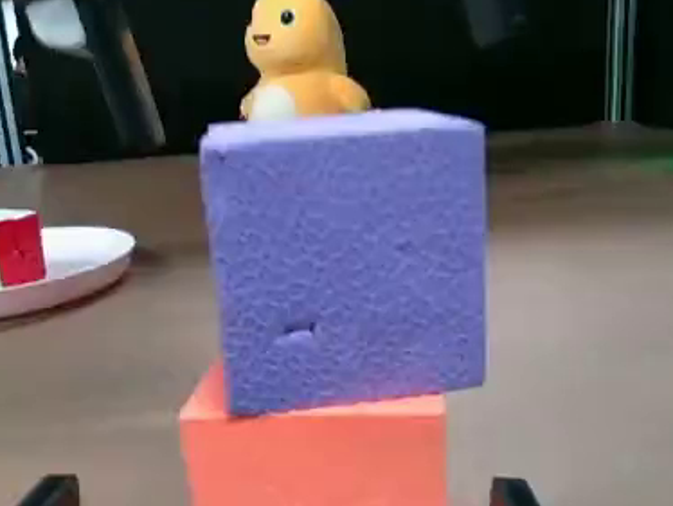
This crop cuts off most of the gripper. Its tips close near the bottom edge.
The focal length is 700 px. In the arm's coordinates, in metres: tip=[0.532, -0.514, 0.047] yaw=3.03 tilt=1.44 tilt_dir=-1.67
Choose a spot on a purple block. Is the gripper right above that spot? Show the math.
Purple block: pixel (349, 218)
Going straight down, the gripper lands at: (290, 486)
Error right in the picture ~ 0.018 m
Error up in the picture ~ 0.004 m
Picture right, in the arm's axes = (cos(yaw), sin(yaw)) = (cos(3.03), sin(3.03)) = (-0.994, 0.111)
Picture up, in the arm's axes = (-sin(yaw), cos(yaw)) = (-0.111, -0.994)
Move = error right * picture right + error up * picture up = 0.018 * (-0.994, 0.111) + 0.004 * (-0.111, -0.994) = (-0.018, -0.002) m
Goal = tip + move = (0.532, -0.514) + (-0.018, -0.002) = (0.514, -0.516) m
Distance to move = sqrt((-0.018)**2 + (-0.002)**2) = 0.018 m
Lined up (within 0.02 m)? 0.018 < 0.02, so yes
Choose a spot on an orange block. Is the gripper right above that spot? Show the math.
Orange block: pixel (317, 503)
Going straight down, the gripper lands at: (290, 486)
Error right in the picture ~ 0.005 m
Error up in the picture ~ 0.006 m, ignoring height (the point only appears below the landing spot because of the viewpoint)
Picture right, in the arm's axes = (cos(yaw), sin(yaw)) = (cos(3.03), sin(3.03)) = (-0.994, 0.111)
Picture up, in the arm's axes = (-sin(yaw), cos(yaw)) = (-0.111, -0.994)
Move = error right * picture right + error up * picture up = 0.005 * (-0.994, 0.111) + 0.006 * (-0.111, -0.994) = (-0.006, -0.005) m
Goal = tip + move = (0.532, -0.514) + (-0.006, -0.005) = (0.526, -0.519) m
Distance to move = sqrt((-0.006)**2 + (-0.005)**2) = 0.008 m
Lined up (within 0.02 m)? 0.008 < 0.02, so yes
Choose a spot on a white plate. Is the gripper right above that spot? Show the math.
White plate: pixel (94, 269)
Going straight down, the gripper lands at: (290, 486)
Error right in the picture ~ -0.152 m
Error up in the picture ~ 0.304 m
Picture right, in the arm's axes = (cos(yaw), sin(yaw)) = (cos(3.03), sin(3.03)) = (-0.994, 0.111)
Picture up, in the arm's axes = (-sin(yaw), cos(yaw)) = (-0.111, -0.994)
Move = error right * picture right + error up * picture up = -0.152 * (-0.994, 0.111) + 0.304 * (-0.111, -0.994) = (0.117, -0.319) m
Goal = tip + move = (0.532, -0.514) + (0.117, -0.319) = (0.649, -0.833) m
Distance to move = sqrt(0.117**2 + (-0.319)**2) = 0.340 m
Lined up (within 0.02 m)? 0.340 >= 0.02, so no
